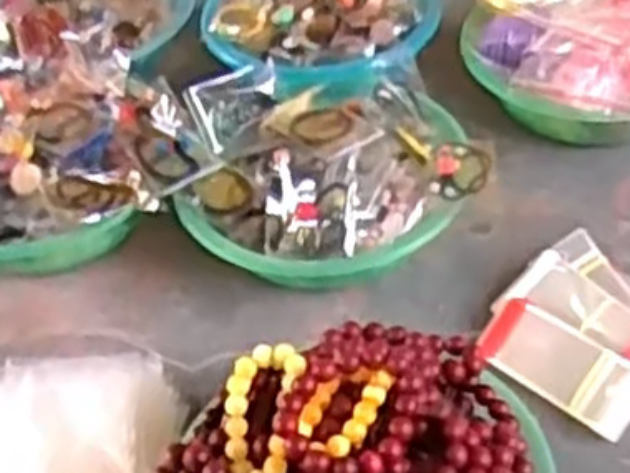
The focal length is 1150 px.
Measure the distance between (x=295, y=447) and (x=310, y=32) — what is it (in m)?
0.507

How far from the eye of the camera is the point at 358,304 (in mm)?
926

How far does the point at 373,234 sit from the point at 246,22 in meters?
0.294

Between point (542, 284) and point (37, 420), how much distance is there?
15.04 inches

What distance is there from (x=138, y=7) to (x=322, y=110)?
0.911 ft

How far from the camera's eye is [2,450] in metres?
0.809

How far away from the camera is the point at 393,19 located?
1042mm

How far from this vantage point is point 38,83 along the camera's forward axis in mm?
1013

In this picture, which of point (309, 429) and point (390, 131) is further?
point (390, 131)

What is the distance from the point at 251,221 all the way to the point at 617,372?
311 mm

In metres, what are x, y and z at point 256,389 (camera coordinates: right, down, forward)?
(-0.035, 0.091, 0.696)

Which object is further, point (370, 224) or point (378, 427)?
point (370, 224)

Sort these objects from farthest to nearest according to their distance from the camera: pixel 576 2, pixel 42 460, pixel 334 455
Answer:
pixel 576 2, pixel 42 460, pixel 334 455

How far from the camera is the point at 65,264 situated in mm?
964

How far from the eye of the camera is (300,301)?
92.9cm

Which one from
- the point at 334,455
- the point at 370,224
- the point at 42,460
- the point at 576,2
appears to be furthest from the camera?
the point at 576,2

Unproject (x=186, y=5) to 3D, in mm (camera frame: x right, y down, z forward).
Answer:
(-131, -235, 1175)

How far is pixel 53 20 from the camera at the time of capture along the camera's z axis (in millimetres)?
1119

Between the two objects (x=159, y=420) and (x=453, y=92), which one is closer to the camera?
(x=159, y=420)

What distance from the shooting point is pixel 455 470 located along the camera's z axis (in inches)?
25.76

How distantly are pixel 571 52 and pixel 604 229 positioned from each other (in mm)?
163

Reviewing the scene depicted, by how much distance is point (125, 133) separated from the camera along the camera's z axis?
975mm

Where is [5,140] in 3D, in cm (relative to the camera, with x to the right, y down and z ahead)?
(-24.6, -7.7, 93.4)
